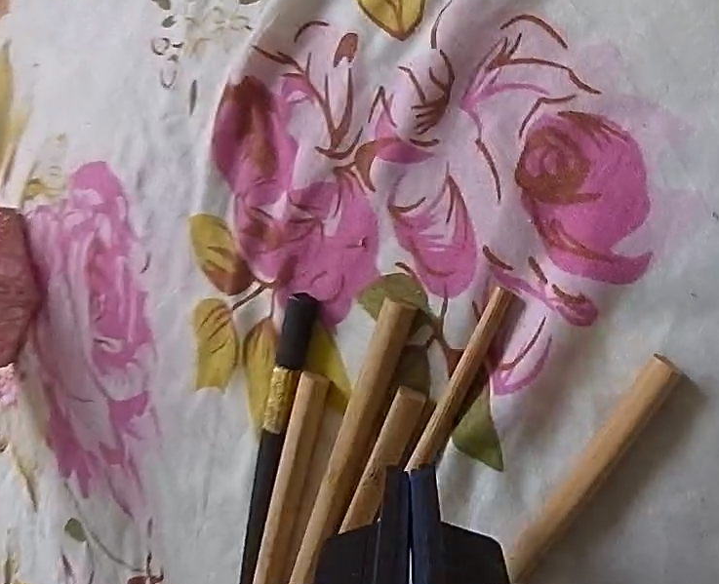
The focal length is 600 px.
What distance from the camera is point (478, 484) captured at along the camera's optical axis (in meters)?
0.138

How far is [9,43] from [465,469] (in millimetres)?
412

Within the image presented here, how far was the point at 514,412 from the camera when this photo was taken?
0.436 feet

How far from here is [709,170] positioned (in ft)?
0.351

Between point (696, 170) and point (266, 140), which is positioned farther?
point (266, 140)

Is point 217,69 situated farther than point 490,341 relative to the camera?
Yes

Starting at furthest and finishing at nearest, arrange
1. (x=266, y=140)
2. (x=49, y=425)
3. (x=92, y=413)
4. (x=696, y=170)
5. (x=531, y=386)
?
1. (x=49, y=425)
2. (x=92, y=413)
3. (x=266, y=140)
4. (x=531, y=386)
5. (x=696, y=170)

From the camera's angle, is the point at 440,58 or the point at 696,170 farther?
the point at 440,58

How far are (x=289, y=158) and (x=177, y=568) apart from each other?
16.1cm

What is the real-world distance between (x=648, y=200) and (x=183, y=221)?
0.156 metres

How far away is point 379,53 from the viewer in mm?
159

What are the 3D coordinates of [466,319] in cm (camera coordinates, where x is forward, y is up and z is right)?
(14.1, -0.6, 2.5)

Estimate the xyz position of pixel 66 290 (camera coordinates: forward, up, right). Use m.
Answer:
(0.269, 0.003, -0.143)

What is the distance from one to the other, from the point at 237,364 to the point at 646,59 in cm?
14.7

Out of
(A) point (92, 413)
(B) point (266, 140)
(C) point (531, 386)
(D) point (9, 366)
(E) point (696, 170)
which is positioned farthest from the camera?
(D) point (9, 366)

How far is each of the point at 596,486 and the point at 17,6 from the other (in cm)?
45.8

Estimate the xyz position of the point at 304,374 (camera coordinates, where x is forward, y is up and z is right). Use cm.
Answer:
(16.9, -2.3, -1.6)

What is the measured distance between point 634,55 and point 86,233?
0.772 feet

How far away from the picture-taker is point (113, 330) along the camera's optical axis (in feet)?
0.787

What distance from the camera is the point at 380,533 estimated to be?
0.097 meters

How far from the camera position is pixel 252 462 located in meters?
0.186

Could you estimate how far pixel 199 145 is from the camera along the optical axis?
20.7 centimetres

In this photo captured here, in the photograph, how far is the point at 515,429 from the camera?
5.22 inches
